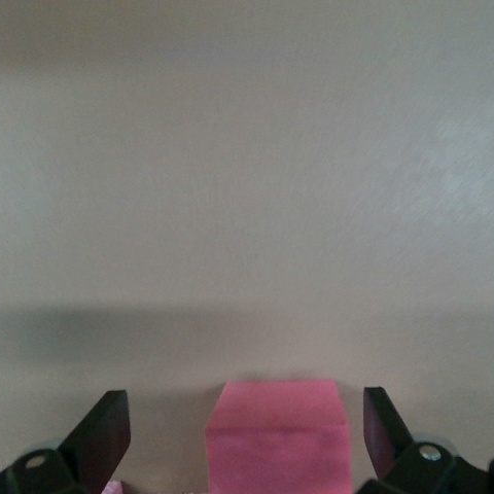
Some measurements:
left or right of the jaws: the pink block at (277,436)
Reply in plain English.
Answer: I'm going with right.
